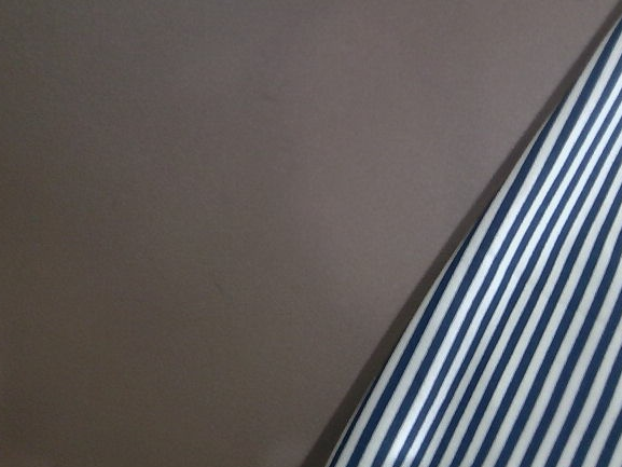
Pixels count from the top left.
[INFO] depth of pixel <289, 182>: 17.0 cm
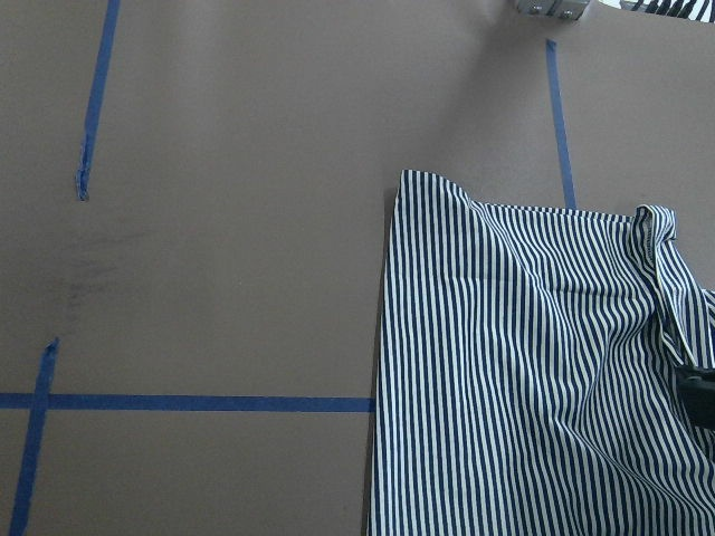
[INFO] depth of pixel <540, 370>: 39.7 cm
